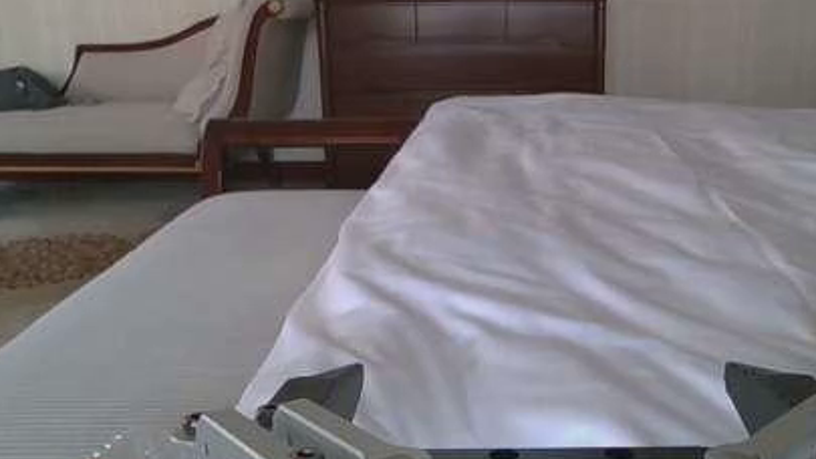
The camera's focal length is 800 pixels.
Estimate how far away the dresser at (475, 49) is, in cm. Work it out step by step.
True span ≈ 113.3 cm
Edge pixels: (320, 53), (602, 46)
Span in pixels = √((602 − 320)² + (53 − 46)²) = 282 px
Distance from the camera = focal length × true span / span in pixels = 800 × 113.3 / 282 = 321.4 cm
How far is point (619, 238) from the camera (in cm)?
78.3
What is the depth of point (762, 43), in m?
3.67
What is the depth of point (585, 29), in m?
3.18
